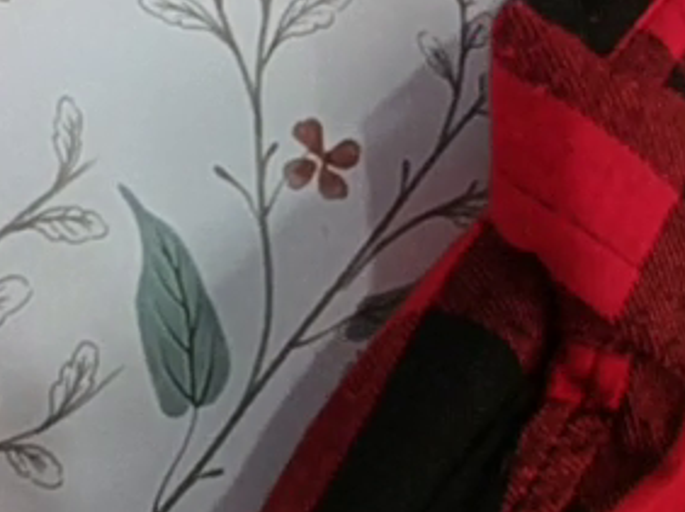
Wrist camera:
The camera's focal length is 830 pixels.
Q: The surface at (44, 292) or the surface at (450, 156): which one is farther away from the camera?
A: the surface at (450, 156)
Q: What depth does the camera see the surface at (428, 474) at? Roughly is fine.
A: 11cm
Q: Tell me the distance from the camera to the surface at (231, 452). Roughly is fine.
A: 13cm
